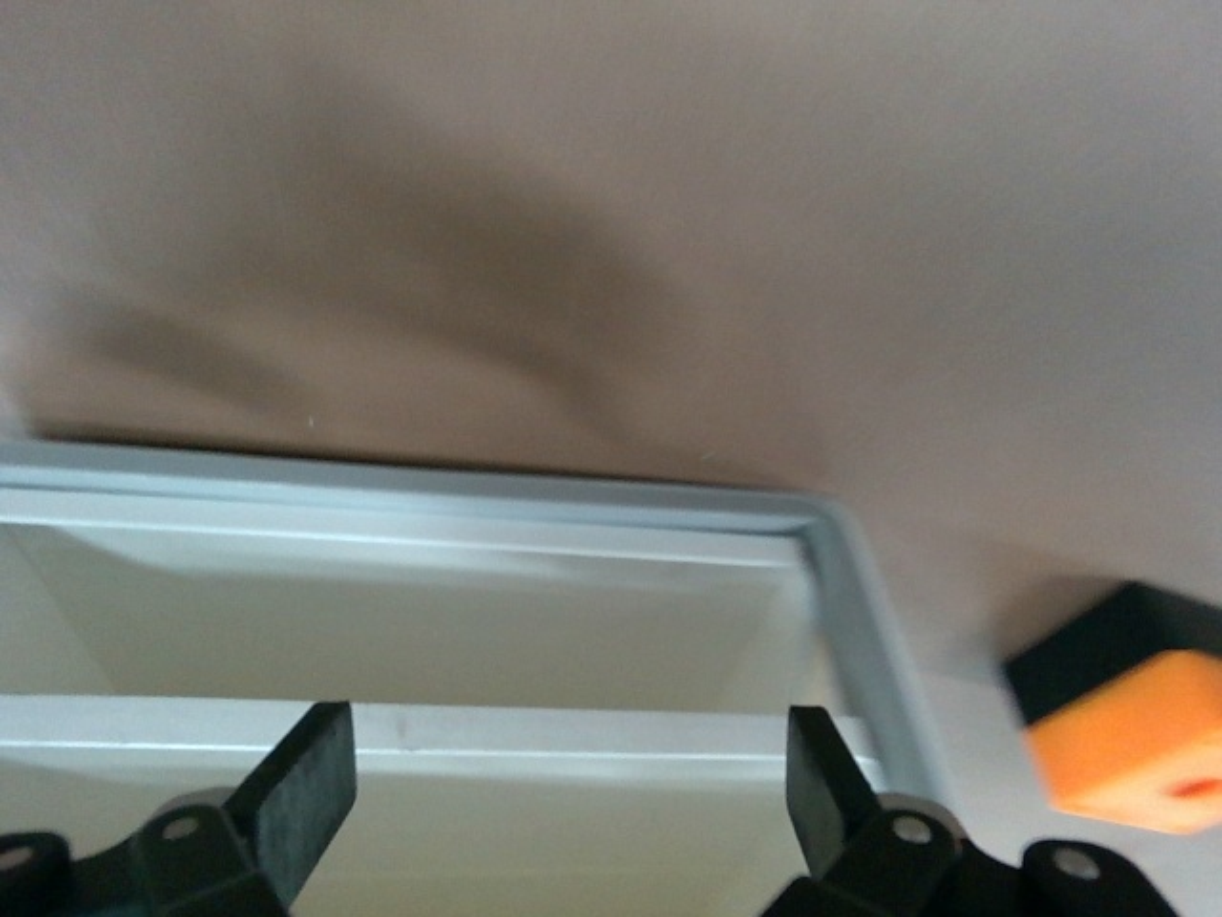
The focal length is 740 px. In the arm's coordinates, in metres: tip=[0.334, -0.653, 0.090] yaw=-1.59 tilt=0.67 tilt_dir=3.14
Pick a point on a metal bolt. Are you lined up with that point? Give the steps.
Metal bolt: pixel (1072, 860)
Where the gripper would land if it went straight down: (576, 445)
Error right in the image ≈ 0.069 m
Error up in the image ≈ 0.055 m, after correcting for the viewing angle (in raw pixels, the point is below the landing spot)
Image right, in the arm's axes = (cos(yaw), sin(yaw)) = (cos(-1.59), sin(-1.59)) = (-0.019, -1.000)
Image up, in the arm's axes = (-sin(yaw), cos(yaw)) = (1.000, -0.019)
Move = error right × image right + error up × image up = 0.069 × (-0.019, -1.000) + 0.055 × (1.000, -0.019) = (0.054, -0.070) m
Goal = tip + move = (0.334, -0.653) + (0.054, -0.070) = (0.388, -0.723) m
Length of the move = √(0.054² + (-0.070)²) = 0.088 m
Lined up (within 0.02 m)? 0.088 ≥ 0.02, so no
